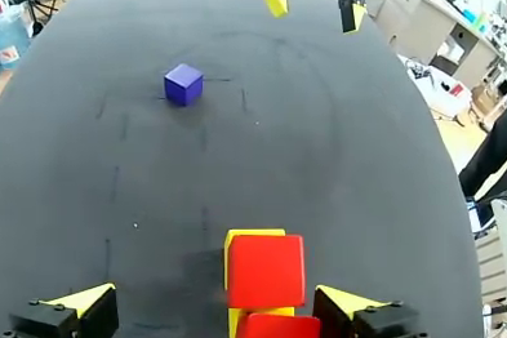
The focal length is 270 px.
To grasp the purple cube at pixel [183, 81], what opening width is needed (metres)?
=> 0.042 metres
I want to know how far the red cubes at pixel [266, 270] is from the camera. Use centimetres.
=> 10.5 centimetres
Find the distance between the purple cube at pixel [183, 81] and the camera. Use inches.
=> 10.5 inches
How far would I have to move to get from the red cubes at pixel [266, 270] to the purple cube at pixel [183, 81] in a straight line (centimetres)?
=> 22.2 centimetres
